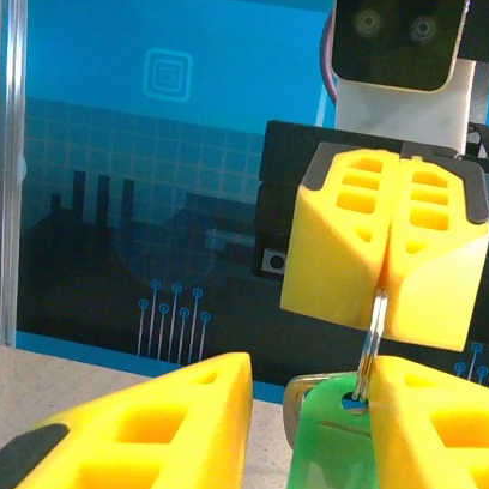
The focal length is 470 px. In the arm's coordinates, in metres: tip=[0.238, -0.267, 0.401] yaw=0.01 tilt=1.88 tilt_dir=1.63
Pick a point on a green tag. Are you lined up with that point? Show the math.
Green tag: at (333, 458)
Going straight down, the gripper lands at: (300, 437)
Error right in the image ~ 0.008 m
Error up in the image ~ 0.001 m
Image right, in the arm's axes = (cos(yaw), sin(yaw)) = (cos(0.01), sin(0.01)) = (1.000, 0.010)
Image up, in the arm's axes = (-sin(yaw), cos(yaw)) = (-0.010, 1.000)
Move = error right * image right + error up * image up = 0.008 * (1.000, 0.010) + 0.001 * (-0.010, 1.000) = (0.008, 0.001) m
New position = tip + move = (0.238, -0.267) + (0.008, 0.001) = (0.246, -0.266) m
Length of the move = sqrt(0.008**2 + 0.001**2) = 0.008 m
Lined up (within 0.02 m)? 0.008 < 0.02, so yes
